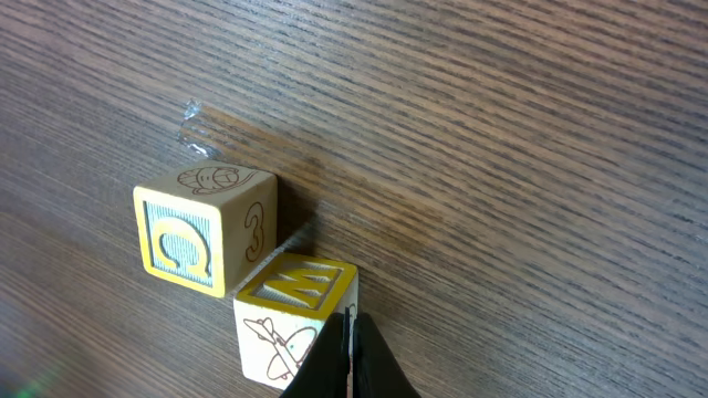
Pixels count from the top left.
Taking depth into account, the spot at <569, 168> and the spot at <195, 113> are 4.4 inches apart.
The estimated depth of the spot at <669, 52> from the camera is 3.0 inches.
From the lens, the spot at <214, 168> is about 4.5 inches away.
The range from the camera to the spot at <332, 143> is 4.2 inches.
How much farther the spot at <195, 113> is than the spot at <569, 168> from the camera: 1.2 inches.
